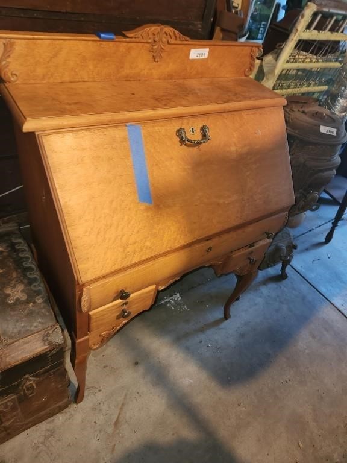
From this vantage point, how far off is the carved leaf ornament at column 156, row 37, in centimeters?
121.5 cm

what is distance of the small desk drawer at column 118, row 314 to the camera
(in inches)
47.6 in

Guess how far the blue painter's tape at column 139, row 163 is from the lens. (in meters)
1.114 m

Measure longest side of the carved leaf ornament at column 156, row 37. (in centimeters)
20.6 cm

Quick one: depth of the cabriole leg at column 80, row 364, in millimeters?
1294 mm

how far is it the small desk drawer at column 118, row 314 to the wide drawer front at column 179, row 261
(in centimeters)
25.3 cm

